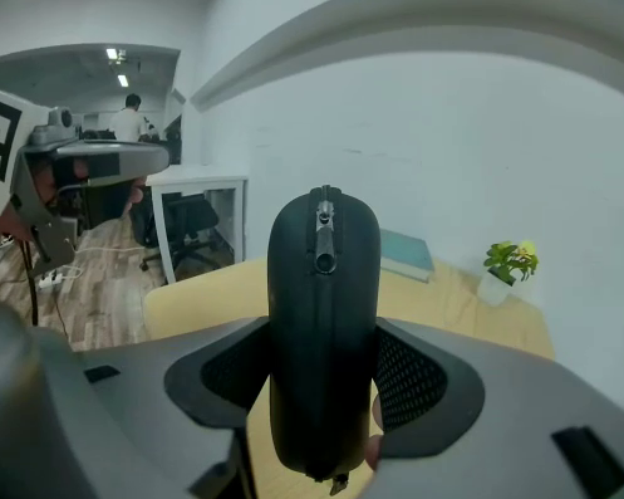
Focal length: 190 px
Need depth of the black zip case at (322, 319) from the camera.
around 4 inches
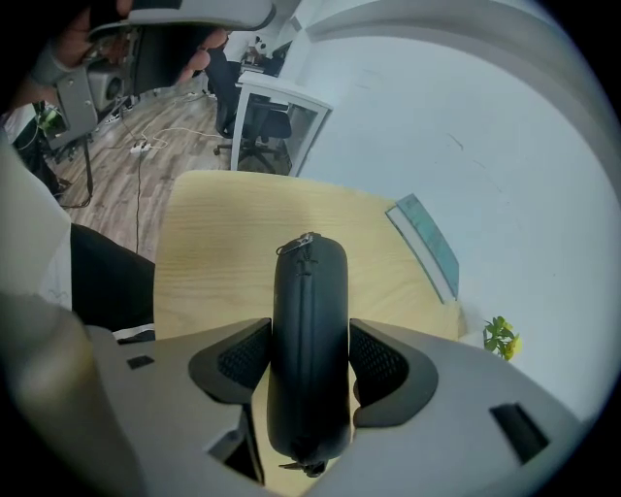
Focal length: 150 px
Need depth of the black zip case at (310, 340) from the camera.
around 3 inches
